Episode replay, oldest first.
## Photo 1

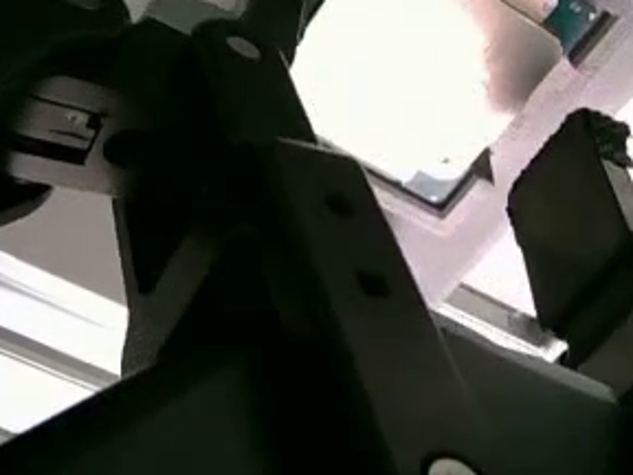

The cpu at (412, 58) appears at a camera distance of 16.0 centimeters.
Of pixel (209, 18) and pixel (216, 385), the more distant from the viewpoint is pixel (209, 18).
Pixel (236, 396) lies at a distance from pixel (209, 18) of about 5.8 centimeters.
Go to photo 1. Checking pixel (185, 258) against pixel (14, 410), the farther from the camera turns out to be pixel (14, 410).
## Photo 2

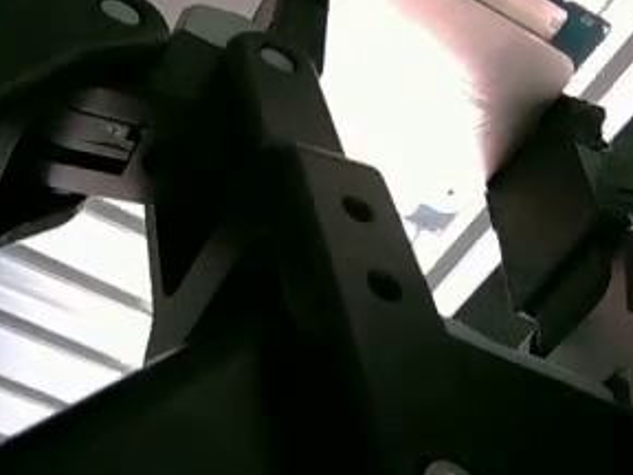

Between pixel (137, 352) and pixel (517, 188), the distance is 28.8 centimeters.
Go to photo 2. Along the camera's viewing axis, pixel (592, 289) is 12.1 centimeters out.
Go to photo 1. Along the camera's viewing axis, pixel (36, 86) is 9.5 centimeters out.
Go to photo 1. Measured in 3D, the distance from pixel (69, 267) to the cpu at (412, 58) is 10.6 centimeters.
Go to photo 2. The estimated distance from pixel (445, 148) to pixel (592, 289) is 4.0 centimeters.
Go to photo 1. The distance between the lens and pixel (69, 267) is 22.0 centimeters.
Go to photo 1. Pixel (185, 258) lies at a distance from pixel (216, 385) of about 3.1 centimeters.
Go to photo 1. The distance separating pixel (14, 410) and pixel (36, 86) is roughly 19.0 centimeters.
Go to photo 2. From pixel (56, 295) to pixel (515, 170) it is 28.0 centimeters.
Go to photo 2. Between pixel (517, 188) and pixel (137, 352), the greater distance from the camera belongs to pixel (137, 352).
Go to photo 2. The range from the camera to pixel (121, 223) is 35.9 centimeters.
